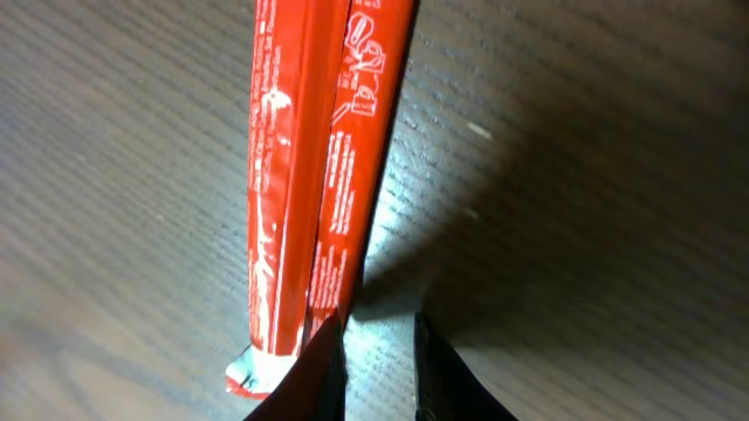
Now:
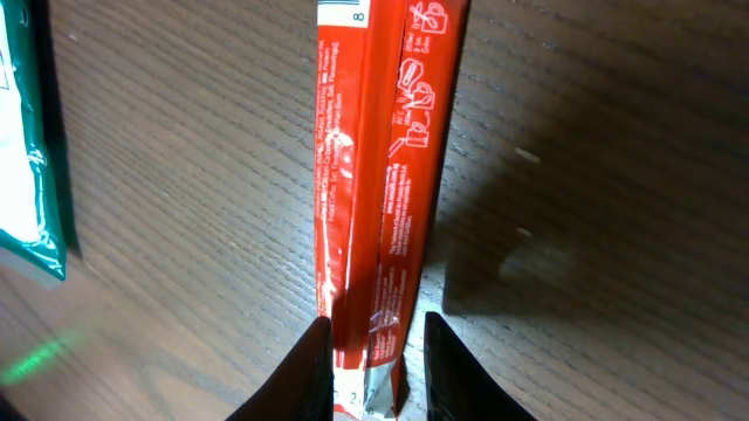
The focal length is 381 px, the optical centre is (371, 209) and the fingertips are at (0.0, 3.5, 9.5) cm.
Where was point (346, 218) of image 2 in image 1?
[283, 190]
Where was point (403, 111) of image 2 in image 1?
[349, 73]
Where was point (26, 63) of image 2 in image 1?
out of view
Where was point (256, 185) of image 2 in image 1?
[187, 152]
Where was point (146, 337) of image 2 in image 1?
[60, 320]
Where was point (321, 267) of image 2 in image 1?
[253, 243]
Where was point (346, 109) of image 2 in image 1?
[286, 65]
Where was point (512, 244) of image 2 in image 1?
[458, 226]
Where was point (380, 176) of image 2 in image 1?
[322, 144]
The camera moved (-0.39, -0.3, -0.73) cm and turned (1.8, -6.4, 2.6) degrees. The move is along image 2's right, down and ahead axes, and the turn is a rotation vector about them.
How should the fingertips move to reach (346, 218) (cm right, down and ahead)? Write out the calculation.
Match in image 1: (283, 190)
Lens distortion: small
Without the rotation = (283, 190) rotated by (-1.8, 6.4, -2.6) degrees = (326, 205)
Disparity in x = 326 − 346 = -20 px
Pixels from centre = 326 − 371 = -45 px
Depth = (focal length × move right − pixels from centre × move ahead) ÷ disparity = (381 × (-0.39) − (-45) × (-0.73)) ÷ (-20) = (-148.59 − 32.85) ÷ (-20) = -181.44 ÷ (-20) = 9.1 cm
Right of the camera = (x − centre x) × depth ÷ focal length = (346 − 371) × 9.1 ÷ 381 = -0.6 cm
Down from the camera = (y − centre y) × depth ÷ focal length = (218 − 209) × 9.1 ÷ 381 = 0.2 cm
From the fingertips = (right, down, depth) − fingertips = (-0.6, 0.2, 9.1) − (0.0, 3.5, 9.5) = (-0.6, -3.3, -0.4) cm
Between the fingers? no
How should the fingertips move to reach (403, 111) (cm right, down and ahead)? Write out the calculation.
Match in image 1: (349, 73)
Lens distortion: small
Without the rotation = (349, 73) rotated by (-1.8, 6.4, -2.6) degrees = (386, 87)
Disparity in y = 87 − 111 = -24 px
Pixels from centre = 87 − 209 = -122 px
Depth = (focal length × move down − pixels from centre × move ahead) ÷ disparity = (381 × (-0.3) − (-122) × (-0.73)) ÷ (-24) = (-114.3 − 89.06) ÷ (-24) = -203.36 ÷ (-24) = 8.5 cm
Right of the camera = (x − centre x) × depth ÷ focal length = (403 − 371) × 8.5 ÷ 381 = 0.7 cm
Down from the camera = (y − centre y) × depth ÷ focal length = (111 − 209) × 8.5 ÷ 381 = -2.2 cm
From the fingertips = (right, down, depth) − fingertips = (0.7, -2.2, 8.5) − (0.0, 3.5, 9.5) = (0.7, -5.7, -1.0) cm
Between the fingers? no
